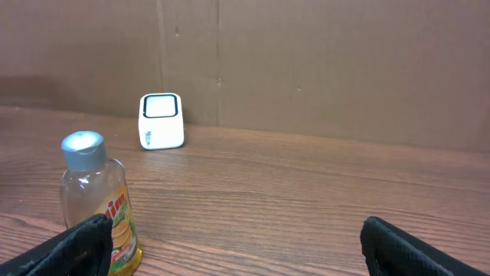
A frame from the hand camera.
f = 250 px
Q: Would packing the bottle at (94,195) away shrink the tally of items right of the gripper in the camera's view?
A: no
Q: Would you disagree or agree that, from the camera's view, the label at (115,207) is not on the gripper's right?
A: agree
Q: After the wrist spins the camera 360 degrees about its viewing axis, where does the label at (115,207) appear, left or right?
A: left
